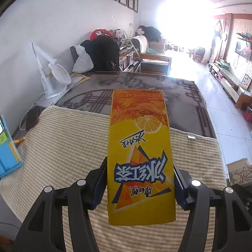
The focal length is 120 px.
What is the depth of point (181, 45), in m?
4.062
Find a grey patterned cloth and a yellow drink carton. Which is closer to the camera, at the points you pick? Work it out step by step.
Grey patterned cloth: pixel (139, 84), depth ≈ 57.3 cm
Yellow drink carton: pixel (139, 154), depth ≈ 9.6 cm
Depths: 9.6 < 57.3
Closer: yellow drink carton
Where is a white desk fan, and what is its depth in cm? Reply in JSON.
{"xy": [55, 75], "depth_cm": 45.4}
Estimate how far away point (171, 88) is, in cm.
56.2
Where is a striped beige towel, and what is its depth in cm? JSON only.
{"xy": [61, 147], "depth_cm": 31.9}
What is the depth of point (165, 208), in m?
0.080
